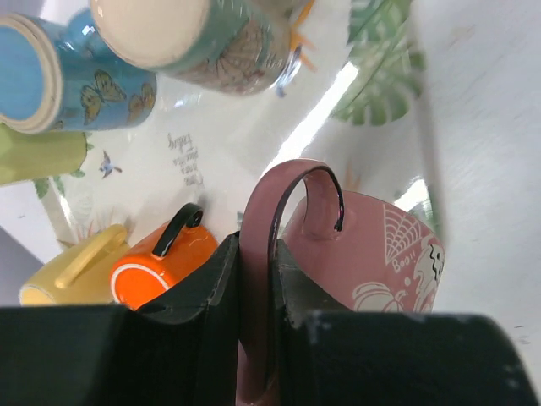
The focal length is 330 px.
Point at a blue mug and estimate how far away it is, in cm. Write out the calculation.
Pixel: (64, 82)
Endpoints: (73, 17), (79, 130)
Apparent size = sqrt((79 - 73)^2 + (130 - 17)^2) = 113 px
True size: about 8.4 cm
Depth = focal length * true size / apparent size = 330 * 8.4 / 113 = 24.5 cm
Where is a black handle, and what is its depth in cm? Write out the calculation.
Pixel: (188, 216)
Endpoints: (153, 253), (200, 206)
Apparent size = sqrt((200 - 153)^2 + (253 - 206)^2) = 66 px
True size: about 6.5 cm
Depth = focal length * true size / apparent size = 330 * 6.5 / 66 = 32.5 cm
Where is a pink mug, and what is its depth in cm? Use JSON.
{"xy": [365, 249], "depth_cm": 14.9}
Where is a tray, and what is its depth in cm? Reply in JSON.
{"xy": [353, 113], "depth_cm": 29.2}
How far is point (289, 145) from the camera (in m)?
0.315
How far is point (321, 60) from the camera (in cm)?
28.5
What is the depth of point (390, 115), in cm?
28.4
